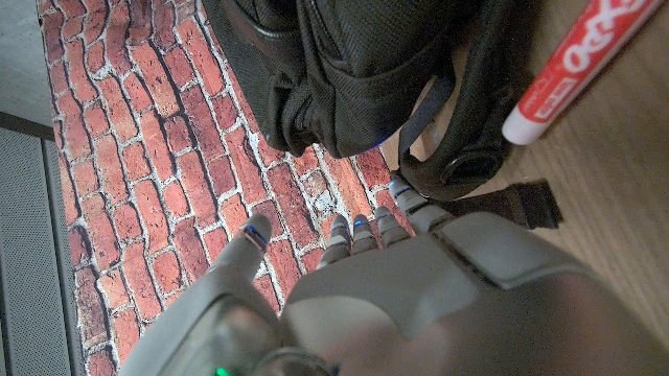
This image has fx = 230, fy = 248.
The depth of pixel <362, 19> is 3.5 in.
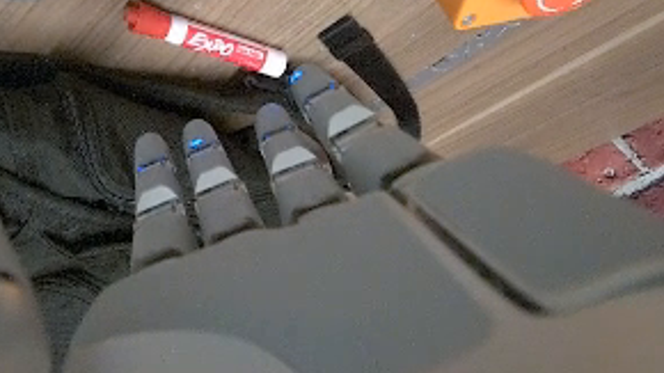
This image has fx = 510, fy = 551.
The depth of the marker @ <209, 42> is 12.5 in.
